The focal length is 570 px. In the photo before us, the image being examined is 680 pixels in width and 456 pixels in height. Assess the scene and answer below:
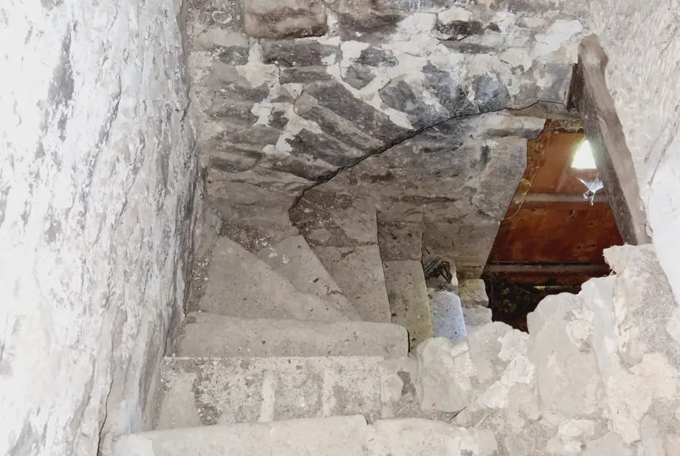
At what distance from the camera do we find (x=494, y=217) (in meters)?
3.75

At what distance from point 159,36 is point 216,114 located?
2.18ft

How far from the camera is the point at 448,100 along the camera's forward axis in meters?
2.47

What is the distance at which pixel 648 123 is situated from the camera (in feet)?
5.35

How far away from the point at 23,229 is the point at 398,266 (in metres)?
2.91

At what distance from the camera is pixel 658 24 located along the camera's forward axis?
1543mm

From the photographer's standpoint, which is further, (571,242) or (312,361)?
(571,242)

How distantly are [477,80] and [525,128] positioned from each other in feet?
2.54

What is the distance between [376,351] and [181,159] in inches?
42.6

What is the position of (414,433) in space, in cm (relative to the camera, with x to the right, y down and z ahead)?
(20, 55, 151)

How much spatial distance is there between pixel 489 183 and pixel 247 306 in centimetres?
168

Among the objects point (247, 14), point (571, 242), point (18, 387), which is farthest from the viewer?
point (571, 242)

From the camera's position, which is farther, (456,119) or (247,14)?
(456,119)

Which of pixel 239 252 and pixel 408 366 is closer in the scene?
pixel 408 366

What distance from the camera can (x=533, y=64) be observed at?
2385mm

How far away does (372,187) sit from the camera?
3.45 m

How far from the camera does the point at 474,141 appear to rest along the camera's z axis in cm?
316

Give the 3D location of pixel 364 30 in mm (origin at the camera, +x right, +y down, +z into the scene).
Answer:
(98, -771, 2223)

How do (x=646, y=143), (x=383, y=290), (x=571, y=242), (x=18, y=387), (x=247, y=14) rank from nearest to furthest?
(x=18, y=387) → (x=646, y=143) → (x=247, y=14) → (x=383, y=290) → (x=571, y=242)

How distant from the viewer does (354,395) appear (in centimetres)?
179

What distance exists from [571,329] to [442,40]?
134cm

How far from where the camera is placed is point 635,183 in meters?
1.84

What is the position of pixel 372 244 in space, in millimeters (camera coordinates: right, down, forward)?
(193, 99, 3330)
